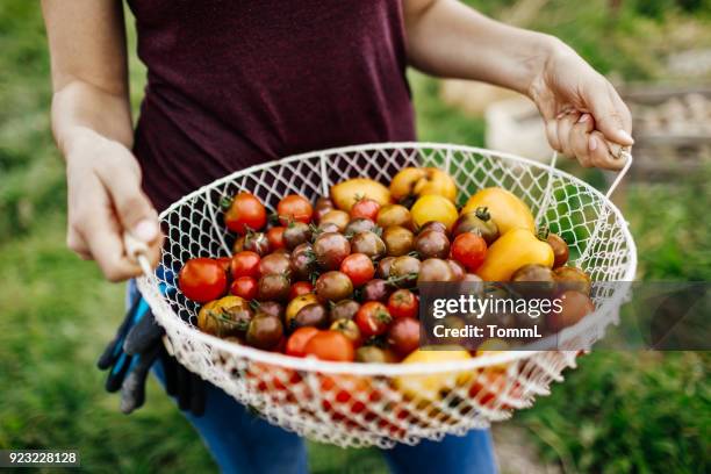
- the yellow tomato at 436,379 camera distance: 69 centimetres
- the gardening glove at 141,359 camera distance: 90 centimetres
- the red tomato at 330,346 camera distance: 72 centimetres
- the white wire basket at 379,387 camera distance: 69 centimetres
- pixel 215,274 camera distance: 83 centimetres
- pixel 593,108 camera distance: 82 centimetres
